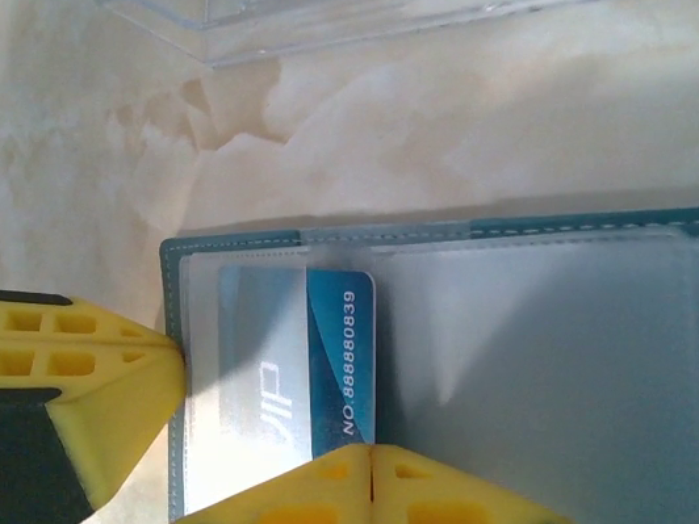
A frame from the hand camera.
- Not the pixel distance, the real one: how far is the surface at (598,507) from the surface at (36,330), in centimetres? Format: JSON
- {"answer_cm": 14.1}
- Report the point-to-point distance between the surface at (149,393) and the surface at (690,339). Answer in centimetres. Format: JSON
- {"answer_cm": 12.0}
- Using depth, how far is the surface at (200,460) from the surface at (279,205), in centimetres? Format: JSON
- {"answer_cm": 7.5}
